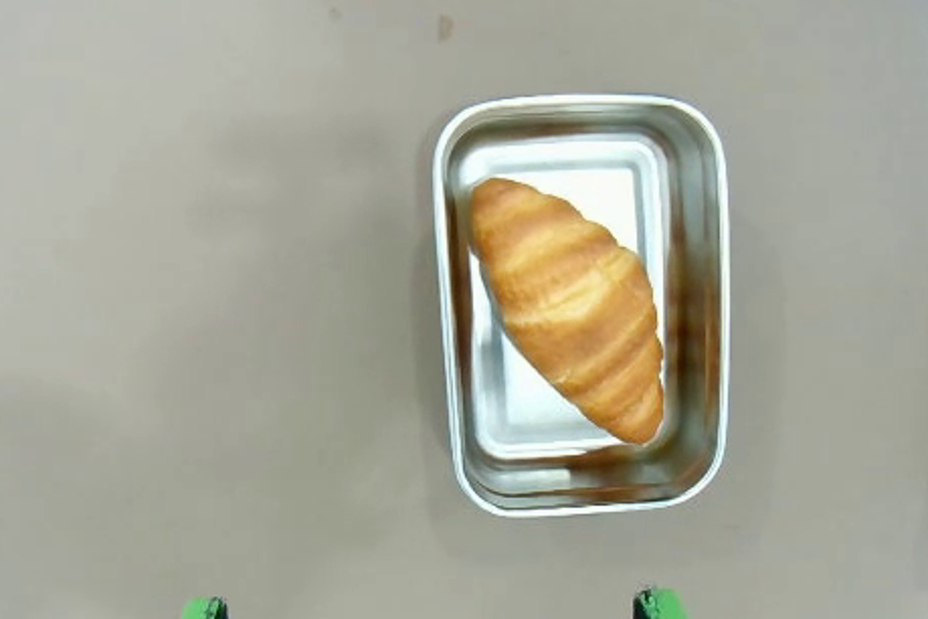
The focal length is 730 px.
<question>Would a 2 inches gap between the fingers be too small for the bread croissant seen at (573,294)?</question>
<answer>yes</answer>
<question>To place the bread croissant at the container seen at (635,162), would a person move it down or up in the picture?</question>
<answer>up</answer>
